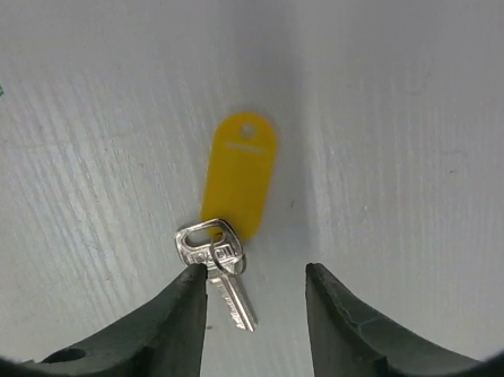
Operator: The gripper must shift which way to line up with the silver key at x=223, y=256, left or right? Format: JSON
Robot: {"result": "left"}
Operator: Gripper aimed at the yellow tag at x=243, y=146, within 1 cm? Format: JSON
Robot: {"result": false}
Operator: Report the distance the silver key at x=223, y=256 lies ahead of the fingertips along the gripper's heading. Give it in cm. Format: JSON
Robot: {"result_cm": 1.5}
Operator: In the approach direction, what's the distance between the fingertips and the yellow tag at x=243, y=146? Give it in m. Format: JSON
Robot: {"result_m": 0.037}
